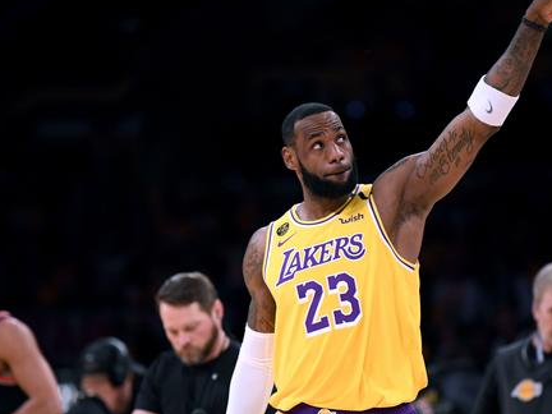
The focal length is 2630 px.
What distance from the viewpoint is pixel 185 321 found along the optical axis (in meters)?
12.1

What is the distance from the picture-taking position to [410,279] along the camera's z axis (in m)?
9.35

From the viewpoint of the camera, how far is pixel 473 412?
12.9 m

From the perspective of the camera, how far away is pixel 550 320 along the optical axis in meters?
12.3

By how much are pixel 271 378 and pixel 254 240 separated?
55cm

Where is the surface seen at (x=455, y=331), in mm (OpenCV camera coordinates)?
(1523, 1057, 22273)

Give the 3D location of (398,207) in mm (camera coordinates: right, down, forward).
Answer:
(436, 2, 9376)

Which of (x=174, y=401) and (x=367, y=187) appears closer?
(x=367, y=187)

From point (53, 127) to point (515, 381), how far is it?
19.2 metres

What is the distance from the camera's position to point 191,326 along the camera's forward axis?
12191mm

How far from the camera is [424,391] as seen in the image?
642 inches

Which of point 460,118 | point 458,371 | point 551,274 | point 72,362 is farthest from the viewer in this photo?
point 72,362

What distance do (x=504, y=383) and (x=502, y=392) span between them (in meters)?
0.04

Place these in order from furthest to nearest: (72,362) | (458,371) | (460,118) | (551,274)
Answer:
(72,362) → (458,371) → (551,274) → (460,118)

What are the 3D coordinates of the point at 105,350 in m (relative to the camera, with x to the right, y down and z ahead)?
(-0.91, 0.77, 14.05)

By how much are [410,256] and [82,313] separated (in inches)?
692

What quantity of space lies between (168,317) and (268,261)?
7.89 feet

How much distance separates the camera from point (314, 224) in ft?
31.7

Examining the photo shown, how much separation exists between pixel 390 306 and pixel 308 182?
0.67 metres

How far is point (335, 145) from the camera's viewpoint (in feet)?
31.4

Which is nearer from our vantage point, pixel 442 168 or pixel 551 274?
pixel 442 168

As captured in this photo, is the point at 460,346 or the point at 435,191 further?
the point at 460,346

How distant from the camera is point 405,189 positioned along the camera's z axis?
9.37 m
